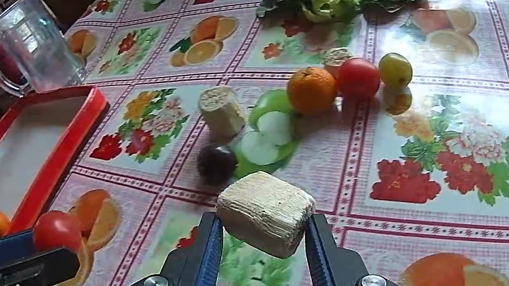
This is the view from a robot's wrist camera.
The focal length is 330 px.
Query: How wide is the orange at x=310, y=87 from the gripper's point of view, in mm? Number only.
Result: 34
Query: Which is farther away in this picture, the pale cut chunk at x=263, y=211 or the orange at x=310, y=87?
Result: orange
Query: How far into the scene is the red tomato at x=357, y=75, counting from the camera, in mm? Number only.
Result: 214
